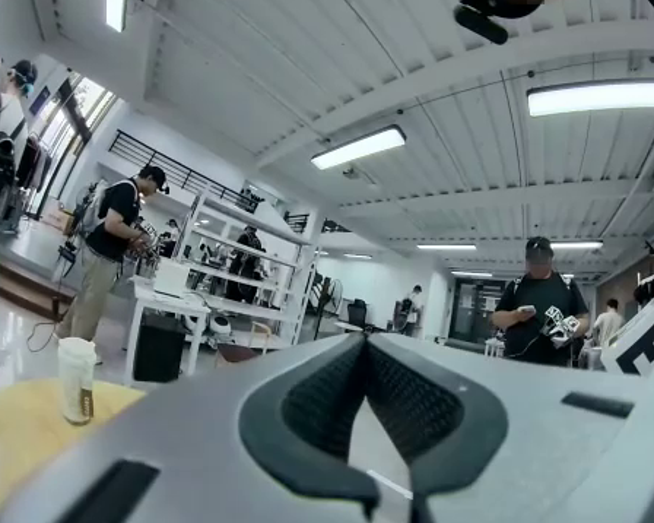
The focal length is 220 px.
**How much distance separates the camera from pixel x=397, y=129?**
1.5 m

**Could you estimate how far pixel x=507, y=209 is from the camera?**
2.7 m

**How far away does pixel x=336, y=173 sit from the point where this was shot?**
3.3 m

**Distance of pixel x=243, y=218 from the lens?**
3.2 m

